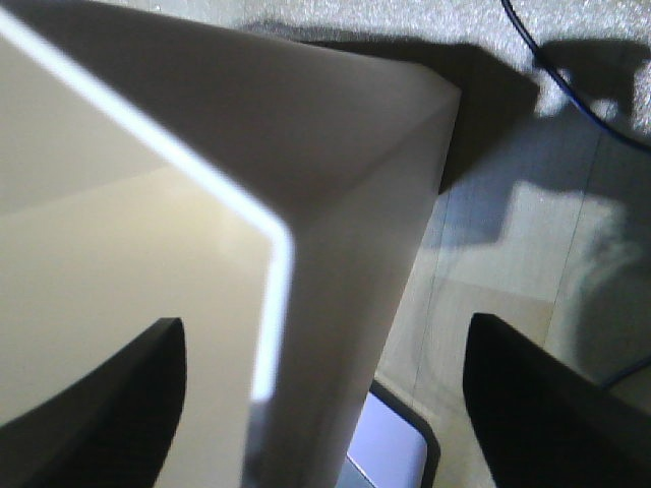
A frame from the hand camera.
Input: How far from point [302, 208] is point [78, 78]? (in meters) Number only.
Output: 0.056
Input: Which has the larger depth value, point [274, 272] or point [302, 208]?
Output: point [302, 208]
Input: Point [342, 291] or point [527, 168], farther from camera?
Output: point [527, 168]
